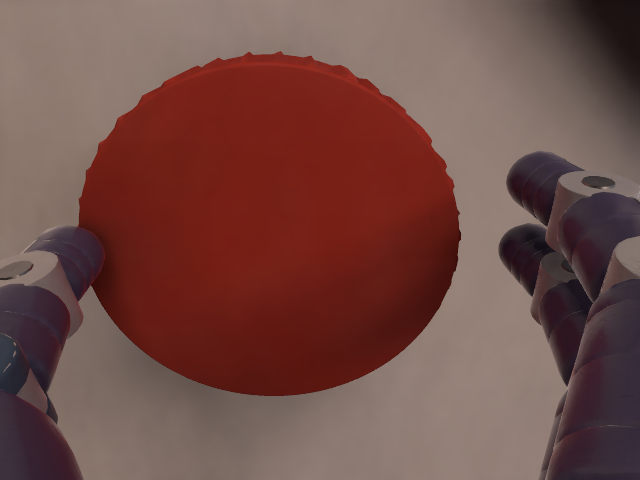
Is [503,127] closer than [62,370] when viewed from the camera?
Yes

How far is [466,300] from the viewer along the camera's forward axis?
0.25 m

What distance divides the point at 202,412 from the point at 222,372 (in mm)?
144

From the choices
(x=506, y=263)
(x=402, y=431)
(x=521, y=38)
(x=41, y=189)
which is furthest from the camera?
(x=402, y=431)

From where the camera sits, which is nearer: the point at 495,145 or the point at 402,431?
the point at 495,145

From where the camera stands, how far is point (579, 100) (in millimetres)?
199

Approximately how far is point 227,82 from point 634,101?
7.64 inches

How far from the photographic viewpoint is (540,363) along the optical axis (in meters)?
0.28

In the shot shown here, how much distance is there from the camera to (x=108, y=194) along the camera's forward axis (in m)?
0.12

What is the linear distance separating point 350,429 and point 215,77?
25.7 cm

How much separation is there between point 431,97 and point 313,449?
24.5cm

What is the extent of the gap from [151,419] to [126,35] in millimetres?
229

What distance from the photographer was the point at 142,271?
0.450ft

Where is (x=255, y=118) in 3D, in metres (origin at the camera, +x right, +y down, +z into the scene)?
(-0.018, -0.033, 0.117)

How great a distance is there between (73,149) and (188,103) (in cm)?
11.6

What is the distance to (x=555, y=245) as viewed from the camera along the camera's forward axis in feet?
0.34

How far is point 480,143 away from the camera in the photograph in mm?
206

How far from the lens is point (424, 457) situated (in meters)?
0.31

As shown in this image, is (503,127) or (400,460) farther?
(400,460)

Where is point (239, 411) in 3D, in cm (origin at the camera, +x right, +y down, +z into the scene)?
(-5.3, 11.3, 28.2)

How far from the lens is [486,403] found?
0.951ft

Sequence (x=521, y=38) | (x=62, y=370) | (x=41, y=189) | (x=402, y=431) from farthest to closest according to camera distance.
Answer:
(x=402, y=431)
(x=62, y=370)
(x=41, y=189)
(x=521, y=38)

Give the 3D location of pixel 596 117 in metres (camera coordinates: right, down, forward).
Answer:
(0.131, -0.058, 0.203)
